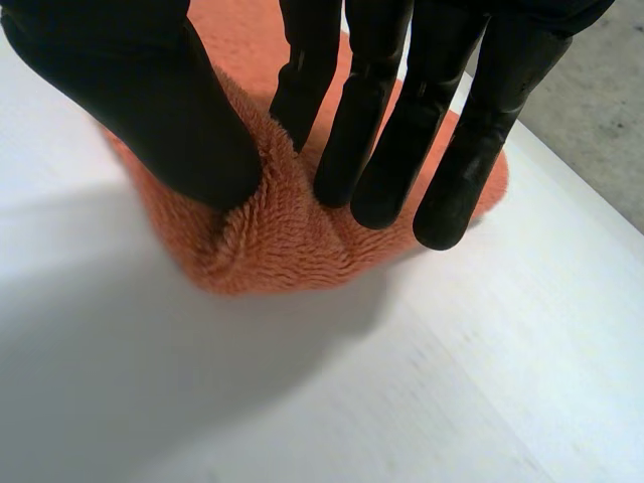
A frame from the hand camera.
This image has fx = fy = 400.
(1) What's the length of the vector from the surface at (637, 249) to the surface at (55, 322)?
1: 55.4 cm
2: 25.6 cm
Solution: 1
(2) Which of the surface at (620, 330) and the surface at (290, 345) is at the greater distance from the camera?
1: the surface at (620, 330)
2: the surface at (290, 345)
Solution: 1
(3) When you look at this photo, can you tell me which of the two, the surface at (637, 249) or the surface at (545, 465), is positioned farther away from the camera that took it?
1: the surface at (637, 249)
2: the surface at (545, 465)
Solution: 1
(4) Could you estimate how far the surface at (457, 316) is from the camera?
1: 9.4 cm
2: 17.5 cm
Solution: 2
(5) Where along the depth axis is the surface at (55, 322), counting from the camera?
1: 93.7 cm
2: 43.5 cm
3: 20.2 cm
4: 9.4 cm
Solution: 4
